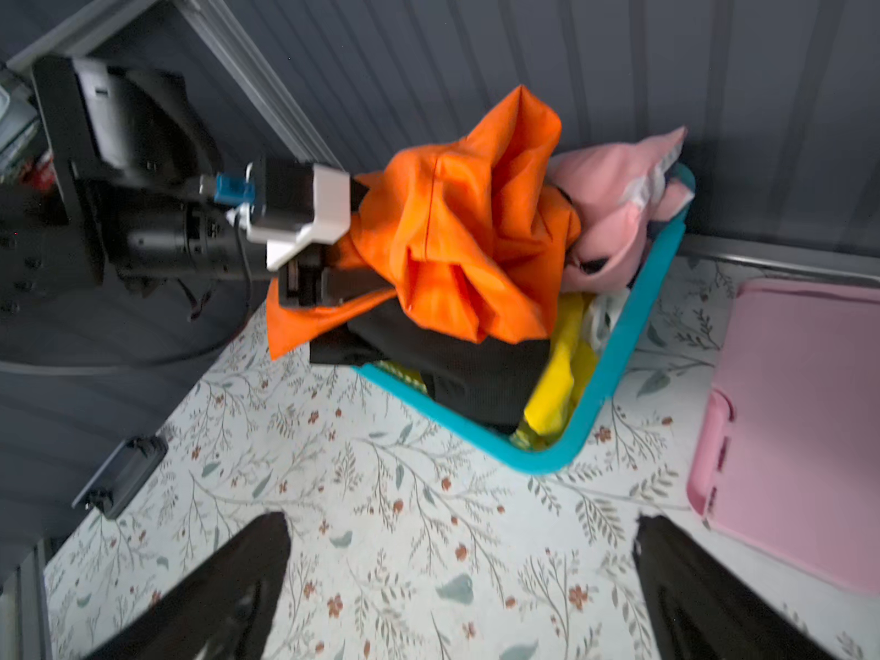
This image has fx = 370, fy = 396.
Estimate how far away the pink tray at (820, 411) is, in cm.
25.5
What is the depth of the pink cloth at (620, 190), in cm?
24.7
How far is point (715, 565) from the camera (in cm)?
7.4
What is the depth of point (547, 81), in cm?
34.6
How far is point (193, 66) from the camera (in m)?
0.540
